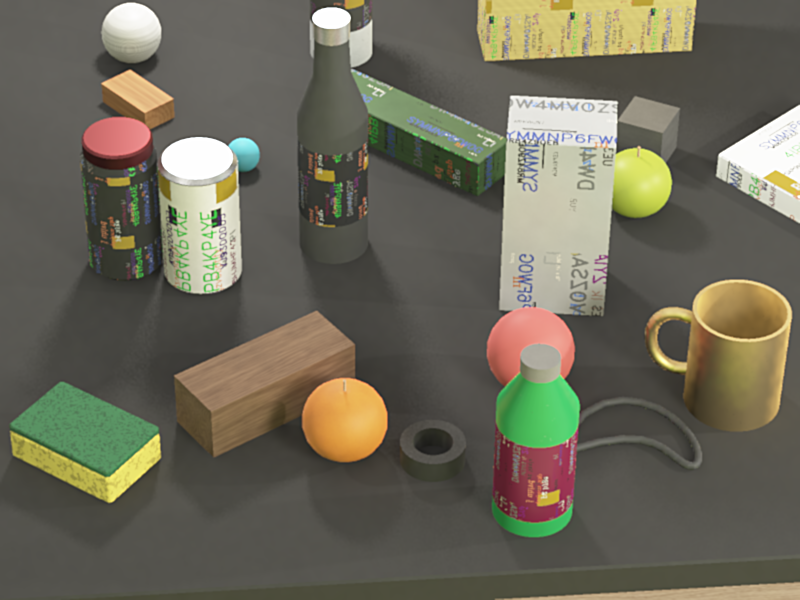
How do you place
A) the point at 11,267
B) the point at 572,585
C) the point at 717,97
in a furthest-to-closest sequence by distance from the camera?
the point at 717,97
the point at 11,267
the point at 572,585

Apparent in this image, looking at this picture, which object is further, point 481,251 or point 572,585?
point 481,251

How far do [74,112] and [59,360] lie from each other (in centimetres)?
36.0

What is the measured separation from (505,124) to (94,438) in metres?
0.583

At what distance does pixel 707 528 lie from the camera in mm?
1898

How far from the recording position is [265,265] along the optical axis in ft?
7.043

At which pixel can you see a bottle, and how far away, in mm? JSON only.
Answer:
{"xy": [332, 149], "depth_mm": 2073}

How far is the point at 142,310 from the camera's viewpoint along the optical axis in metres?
2.097

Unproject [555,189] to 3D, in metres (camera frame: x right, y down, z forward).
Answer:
(0.126, -0.090, 2.017)

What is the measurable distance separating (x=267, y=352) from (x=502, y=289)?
225 mm

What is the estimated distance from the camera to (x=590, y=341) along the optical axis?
207.0 centimetres

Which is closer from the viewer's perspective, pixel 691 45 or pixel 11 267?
pixel 11 267

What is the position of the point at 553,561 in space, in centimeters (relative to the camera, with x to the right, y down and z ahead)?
(11.5, 19.7, 186.9)

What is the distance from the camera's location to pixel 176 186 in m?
2.043

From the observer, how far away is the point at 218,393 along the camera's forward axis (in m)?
1.942

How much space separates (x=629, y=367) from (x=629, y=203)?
19.0 centimetres

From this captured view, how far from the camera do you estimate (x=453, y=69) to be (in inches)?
93.97

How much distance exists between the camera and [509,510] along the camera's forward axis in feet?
6.169
